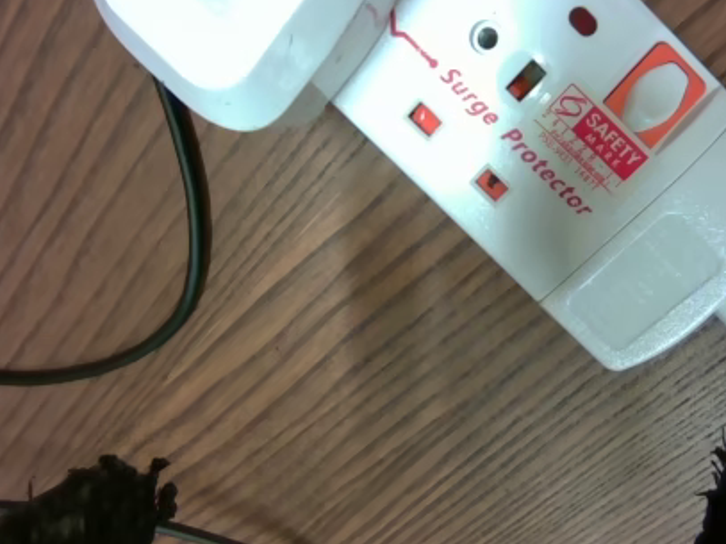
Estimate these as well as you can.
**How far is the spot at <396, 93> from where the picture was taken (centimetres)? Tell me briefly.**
Approximately 13.6 cm.

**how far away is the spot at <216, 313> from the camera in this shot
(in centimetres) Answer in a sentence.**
I'd say 19.8 cm.

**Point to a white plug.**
<223, 34>

